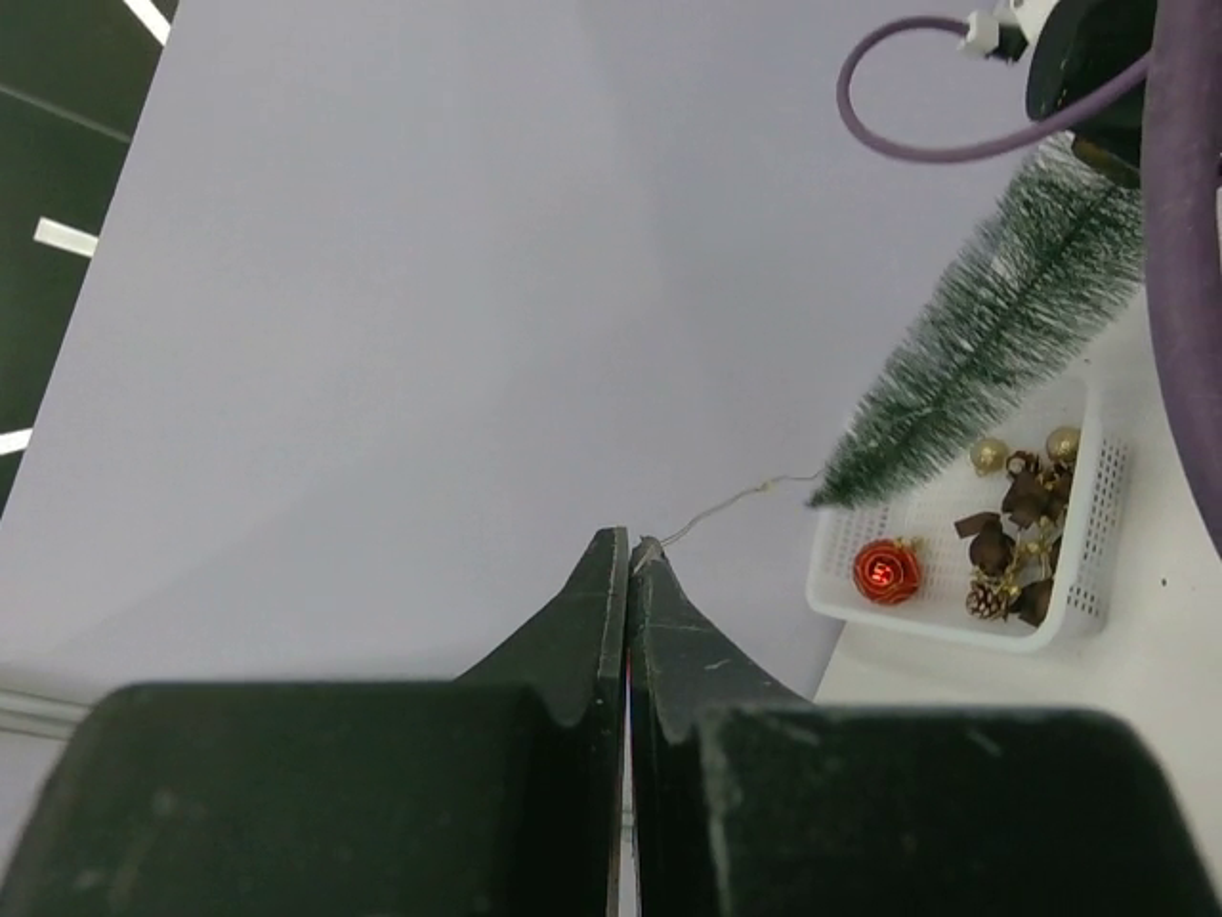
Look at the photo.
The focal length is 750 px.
**Question:** How do I get the basket located at 923,514 to the location of the red bauble located at 884,568? Answer in camera directions: left/right, up/down, forward/back.
A: left 6.4 cm / down 5.8 cm / back 4.8 cm
B: left 6.4 cm / up 5.8 cm / back 4.8 cm
C: right 6.4 cm / down 5.8 cm / back 4.8 cm
D: right 6.4 cm / up 5.8 cm / back 4.8 cm
**Answer:** A

**Question:** Is the red bauble too wide for a 4.2 cm grip?
A: Yes
B: No
**Answer:** A

